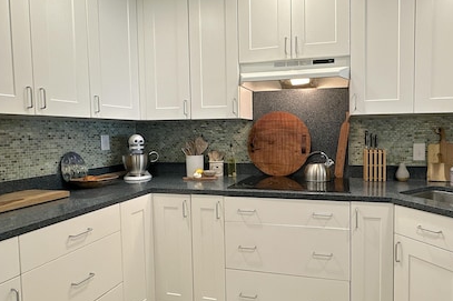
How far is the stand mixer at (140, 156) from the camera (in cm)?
237.7
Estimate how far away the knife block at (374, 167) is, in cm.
219.5
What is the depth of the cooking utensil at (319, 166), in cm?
216.0
